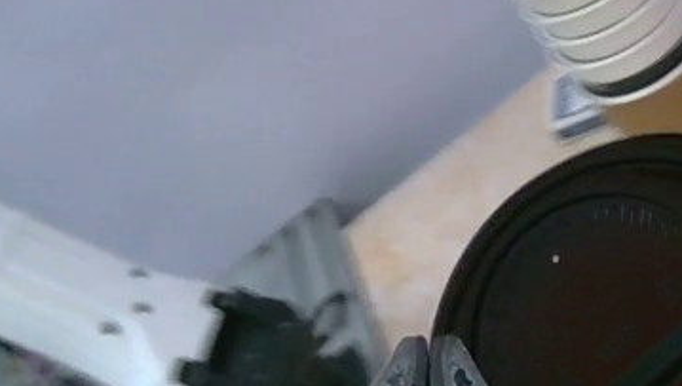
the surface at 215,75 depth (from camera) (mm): 715
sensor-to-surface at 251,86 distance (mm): 725
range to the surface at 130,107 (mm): 718
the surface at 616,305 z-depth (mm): 159
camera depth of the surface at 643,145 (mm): 158
